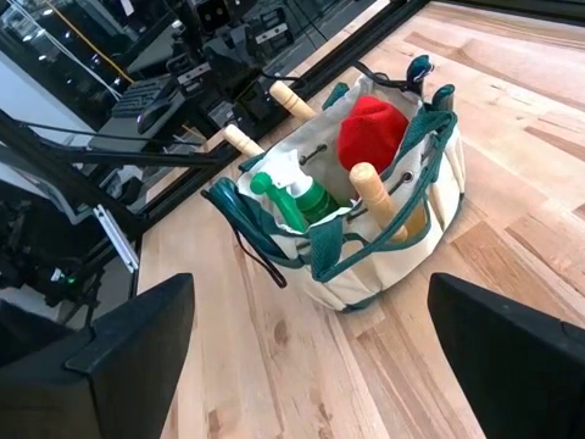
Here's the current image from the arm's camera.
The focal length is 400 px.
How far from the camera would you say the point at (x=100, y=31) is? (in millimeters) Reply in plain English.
The depth is 3255 millimetres.
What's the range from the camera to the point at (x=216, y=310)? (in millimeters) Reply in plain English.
529 millimetres from the camera.
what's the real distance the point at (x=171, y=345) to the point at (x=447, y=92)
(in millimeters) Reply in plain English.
260 millimetres or so.
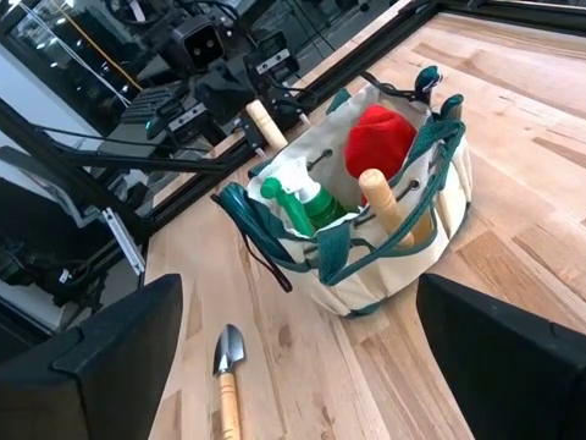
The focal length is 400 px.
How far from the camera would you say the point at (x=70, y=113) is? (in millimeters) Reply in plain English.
The depth is 3404 millimetres.
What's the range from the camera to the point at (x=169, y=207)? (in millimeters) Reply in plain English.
851 millimetres from the camera.
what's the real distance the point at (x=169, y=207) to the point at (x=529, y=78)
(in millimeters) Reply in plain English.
679 millimetres or so.
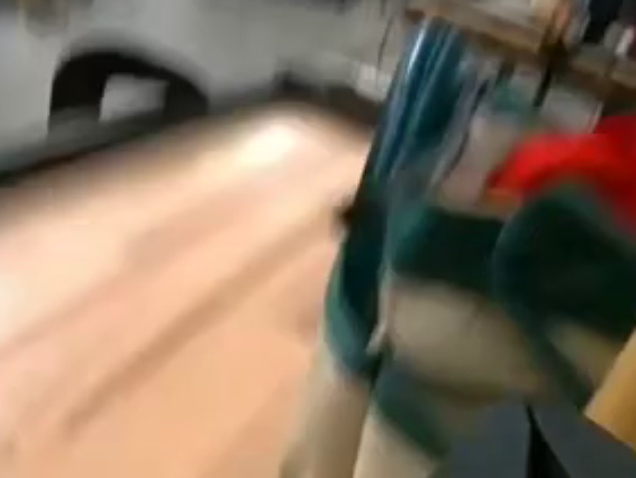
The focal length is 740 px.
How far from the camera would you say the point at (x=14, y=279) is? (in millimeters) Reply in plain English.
The depth is 351 millimetres.
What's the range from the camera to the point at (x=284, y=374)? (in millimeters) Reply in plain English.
327 millimetres from the camera.
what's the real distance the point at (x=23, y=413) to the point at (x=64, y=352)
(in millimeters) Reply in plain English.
39 millimetres or so.
